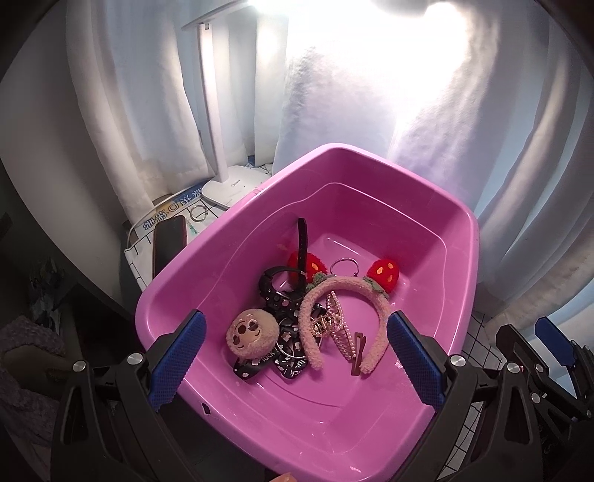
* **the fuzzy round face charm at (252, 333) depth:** 28 centimetres
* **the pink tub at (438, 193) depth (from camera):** 27 centimetres
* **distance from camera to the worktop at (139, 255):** 41 centimetres
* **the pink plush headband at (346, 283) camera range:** 36 centimetres
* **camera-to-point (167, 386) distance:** 7 centimetres
